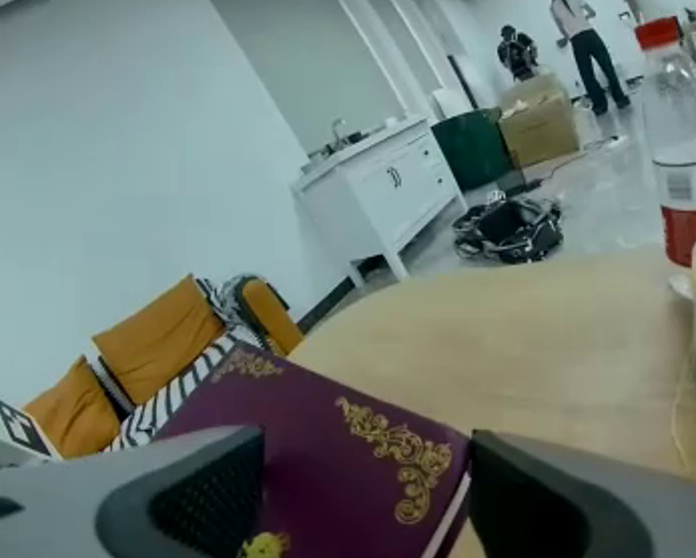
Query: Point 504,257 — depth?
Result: About 122.5 cm from the camera.
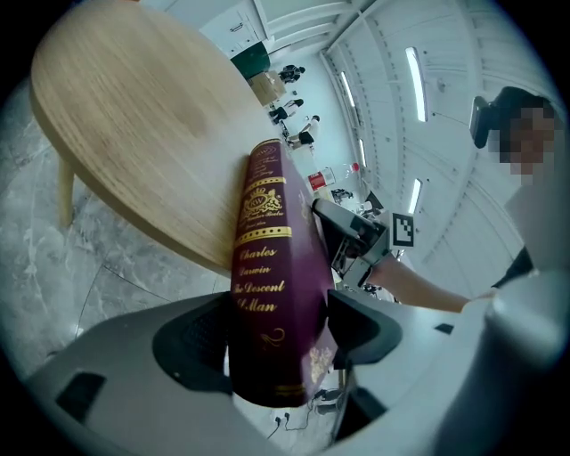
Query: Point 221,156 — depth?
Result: About 10.6 cm from the camera.
